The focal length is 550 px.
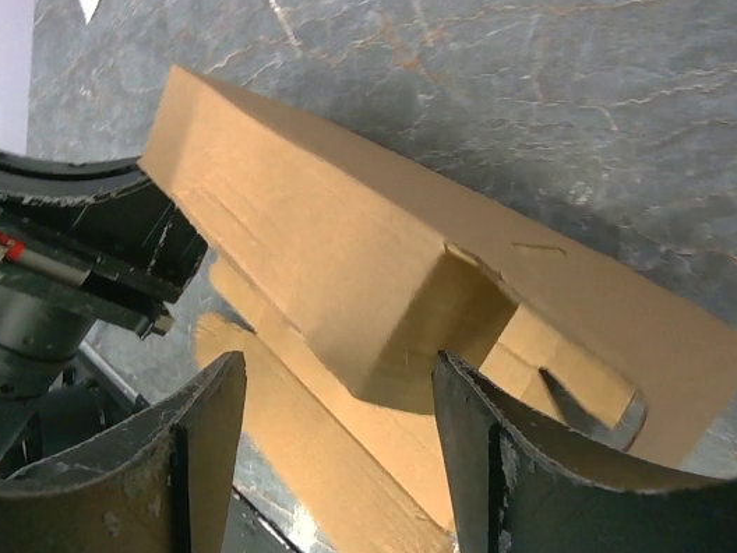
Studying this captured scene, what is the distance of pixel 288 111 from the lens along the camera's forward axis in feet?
0.787

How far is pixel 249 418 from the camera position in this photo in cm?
35.6

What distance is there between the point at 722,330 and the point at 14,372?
283 millimetres

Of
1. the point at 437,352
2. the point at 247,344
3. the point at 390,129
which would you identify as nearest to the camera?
the point at 437,352

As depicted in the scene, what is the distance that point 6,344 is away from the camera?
23.0cm

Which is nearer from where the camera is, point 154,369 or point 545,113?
point 545,113

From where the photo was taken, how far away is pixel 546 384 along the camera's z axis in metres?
0.229

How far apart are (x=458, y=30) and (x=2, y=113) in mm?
580

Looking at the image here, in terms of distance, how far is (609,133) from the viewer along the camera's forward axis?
216mm

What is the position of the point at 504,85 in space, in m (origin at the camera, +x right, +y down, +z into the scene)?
(0.059, -0.082, 0.242)

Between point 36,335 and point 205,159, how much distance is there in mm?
113

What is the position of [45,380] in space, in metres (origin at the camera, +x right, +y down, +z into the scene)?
(-0.155, 0.050, 0.251)

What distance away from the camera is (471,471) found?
0.108m

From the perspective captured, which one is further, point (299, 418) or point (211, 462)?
point (299, 418)

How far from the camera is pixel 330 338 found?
155 mm

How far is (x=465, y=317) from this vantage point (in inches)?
5.97

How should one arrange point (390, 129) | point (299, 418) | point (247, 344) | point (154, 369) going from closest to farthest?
point (390, 129)
point (299, 418)
point (247, 344)
point (154, 369)

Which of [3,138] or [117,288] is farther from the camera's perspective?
[3,138]

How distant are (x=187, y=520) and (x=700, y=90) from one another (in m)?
0.211

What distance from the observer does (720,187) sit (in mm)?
195

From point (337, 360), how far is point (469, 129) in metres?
0.146

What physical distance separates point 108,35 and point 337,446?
38.5cm

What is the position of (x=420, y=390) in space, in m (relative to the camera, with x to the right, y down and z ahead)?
(0.015, 0.033, 0.158)
